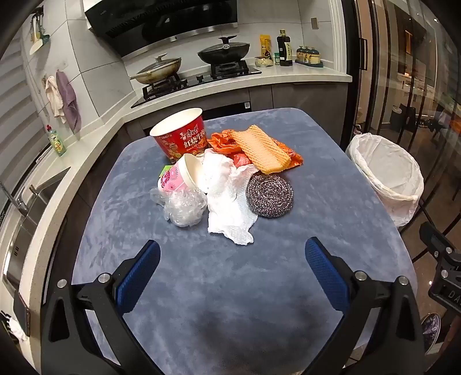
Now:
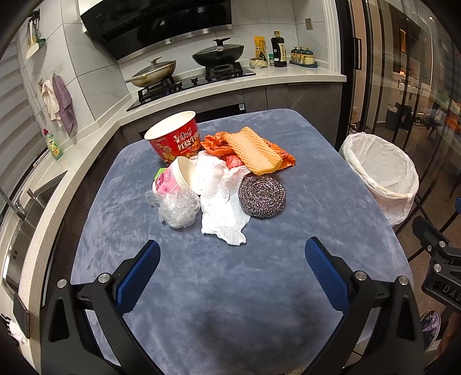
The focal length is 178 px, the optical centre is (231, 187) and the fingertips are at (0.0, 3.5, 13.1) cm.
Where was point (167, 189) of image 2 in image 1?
[173, 187]
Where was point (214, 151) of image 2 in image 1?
[221, 149]
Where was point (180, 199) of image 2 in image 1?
[187, 198]
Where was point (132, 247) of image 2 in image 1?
[136, 246]
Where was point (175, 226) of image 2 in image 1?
[181, 225]
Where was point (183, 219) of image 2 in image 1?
[189, 218]
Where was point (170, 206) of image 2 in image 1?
[176, 204]
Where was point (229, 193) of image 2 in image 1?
[236, 191]
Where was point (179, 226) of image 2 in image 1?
[185, 225]
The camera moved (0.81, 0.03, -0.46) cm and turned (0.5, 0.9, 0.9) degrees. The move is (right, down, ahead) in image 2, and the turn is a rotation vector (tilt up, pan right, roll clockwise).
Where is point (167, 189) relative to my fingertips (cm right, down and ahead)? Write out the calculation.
Same point in image 1: (173, 187)
Lens distortion: small
Without the rotation = (173, 187) rotated by (-0.5, -0.9, -0.9) degrees = (170, 189)
Disparity in x = 170 − 167 = 3 px, too small to triangulate
Estimated depth ≈ 31.6 cm
Right of the camera ≈ -11.9 cm
Down from the camera ≈ 0.4 cm
Offset = (right, down, depth) − fingertips = (-11.9, 0.4, 31.6) − (0.0, 3.5, 13.1) = (-11.9, -3.1, 18.5) cm
If I closed now, would that point be between the fingertips? no
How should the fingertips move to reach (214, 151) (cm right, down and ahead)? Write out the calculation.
Same point in image 1: (221, 149)
Lens distortion: small
Without the rotation = (221, 149) rotated by (-0.5, -0.9, -0.9) degrees = (218, 151)
Disparity in x = 218 − 214 = 4 px, too small to triangulate
Estimated depth ≈ 36.1 cm
Right of the camera = (x − centre x) × depth ÷ focal length = (214 − 231) × 36.1 ÷ 178 = -3.4 cm
Down from the camera = (y − centre y) × depth ÷ focal length = (151 − 187) × 36.1 ÷ 178 = -7.3 cm
Offset = (right, down, depth) − fingertips = (-3.4, -7.3, 36.1) − (0.0, 3.5, 13.1) = (-3.4, -10.8, 23.0) cm
If I closed now, would that point be between the fingertips? no
